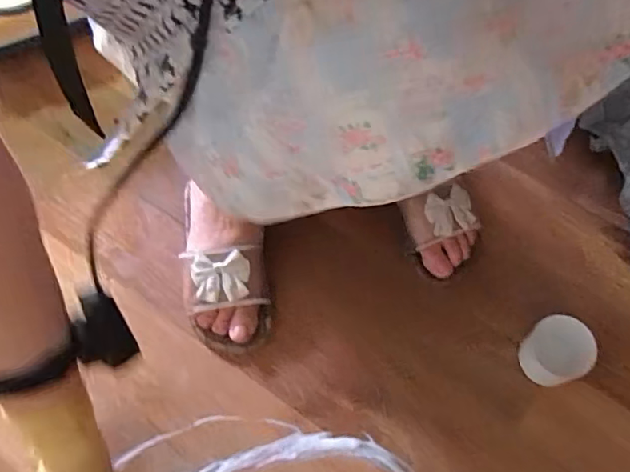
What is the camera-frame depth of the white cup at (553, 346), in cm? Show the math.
Edges: (517, 352), (598, 351)
True span across the line of sight ≈ 8.3 cm
Span in the image = √((598 − 517)² + (352 − 351)²) = 81 px
Focal length ≈ 520 px
Distance = focal length × true span / span in the image = 520 × 8.3 / 81 = 53.3 cm
